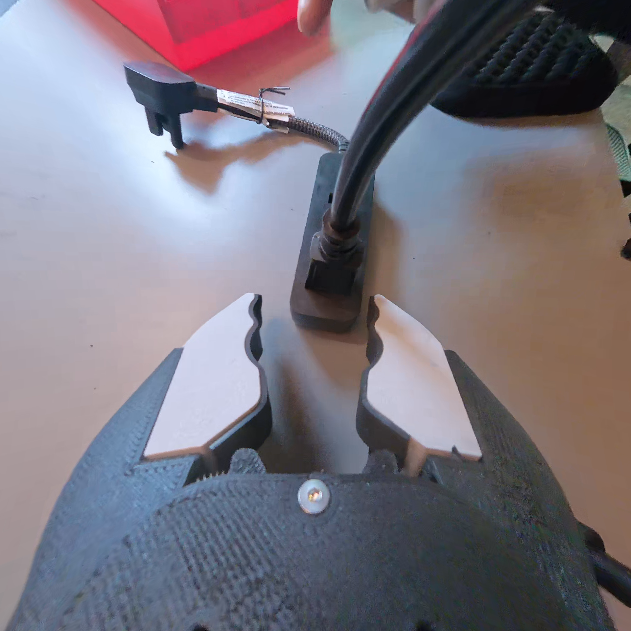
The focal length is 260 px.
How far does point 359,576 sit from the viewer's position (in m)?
0.04

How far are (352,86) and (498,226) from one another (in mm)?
180

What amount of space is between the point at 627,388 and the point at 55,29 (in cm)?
53.2

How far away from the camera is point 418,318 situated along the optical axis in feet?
0.55

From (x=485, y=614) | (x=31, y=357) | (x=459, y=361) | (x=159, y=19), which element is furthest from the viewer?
(x=159, y=19)

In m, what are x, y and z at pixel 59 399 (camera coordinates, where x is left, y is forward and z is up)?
(0.135, 0.140, -0.044)

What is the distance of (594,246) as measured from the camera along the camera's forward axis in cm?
19.2

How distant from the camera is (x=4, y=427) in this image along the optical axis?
5.26 inches

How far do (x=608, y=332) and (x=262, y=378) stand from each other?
0.726 feet

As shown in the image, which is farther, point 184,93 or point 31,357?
point 184,93

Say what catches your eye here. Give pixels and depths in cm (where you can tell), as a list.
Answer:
- pale worktop (102,239): 17.4 cm
- black power cord (375,119)
- black power strip (327,307): 14.0 cm
- moulded plug (333,269): 12.3 cm
- red bin (211,31): 21.2 cm

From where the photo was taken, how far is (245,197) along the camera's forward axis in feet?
0.63

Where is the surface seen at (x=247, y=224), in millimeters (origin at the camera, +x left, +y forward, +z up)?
(47, 184, 63)

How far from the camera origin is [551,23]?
0.25m

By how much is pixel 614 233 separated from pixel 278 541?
291 mm

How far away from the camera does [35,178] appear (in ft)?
0.61

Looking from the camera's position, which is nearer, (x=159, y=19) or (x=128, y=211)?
(x=128, y=211)

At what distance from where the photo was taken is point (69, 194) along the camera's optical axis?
184 millimetres
